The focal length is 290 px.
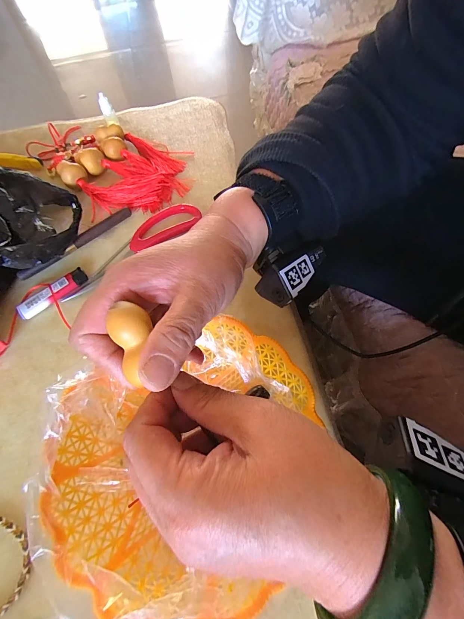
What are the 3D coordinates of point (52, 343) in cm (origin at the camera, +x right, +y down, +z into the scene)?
(-19.5, 3.7, 31.8)

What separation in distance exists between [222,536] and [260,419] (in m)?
0.045

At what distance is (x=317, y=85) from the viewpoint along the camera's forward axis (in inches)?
25.26

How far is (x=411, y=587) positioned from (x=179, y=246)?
7.28 inches

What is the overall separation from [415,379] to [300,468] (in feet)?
1.248

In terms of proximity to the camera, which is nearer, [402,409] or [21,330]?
[21,330]

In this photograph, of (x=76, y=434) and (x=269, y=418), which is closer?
(x=269, y=418)

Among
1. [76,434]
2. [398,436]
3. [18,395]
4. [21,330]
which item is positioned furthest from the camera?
[21,330]

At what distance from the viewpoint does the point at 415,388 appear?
415 mm

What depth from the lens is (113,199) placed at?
0.398 m

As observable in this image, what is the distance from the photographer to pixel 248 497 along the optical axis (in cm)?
11.2

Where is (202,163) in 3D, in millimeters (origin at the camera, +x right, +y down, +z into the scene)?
(-44, -218, 435)

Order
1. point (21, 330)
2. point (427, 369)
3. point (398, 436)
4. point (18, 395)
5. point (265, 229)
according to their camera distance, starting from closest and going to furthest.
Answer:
point (398, 436), point (265, 229), point (18, 395), point (21, 330), point (427, 369)

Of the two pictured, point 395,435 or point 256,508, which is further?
point 395,435

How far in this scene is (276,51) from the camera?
72.5 centimetres

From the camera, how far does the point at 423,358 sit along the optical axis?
0.411m

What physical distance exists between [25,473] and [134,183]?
35.4cm

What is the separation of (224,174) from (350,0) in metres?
0.661

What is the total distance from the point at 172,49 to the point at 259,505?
2.392 metres

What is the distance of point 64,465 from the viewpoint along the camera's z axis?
0.225 metres

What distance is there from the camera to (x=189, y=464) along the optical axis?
122 millimetres

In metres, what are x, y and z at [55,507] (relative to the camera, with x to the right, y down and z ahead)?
(-0.124, 0.139, 0.205)

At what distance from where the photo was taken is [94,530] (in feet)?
0.704
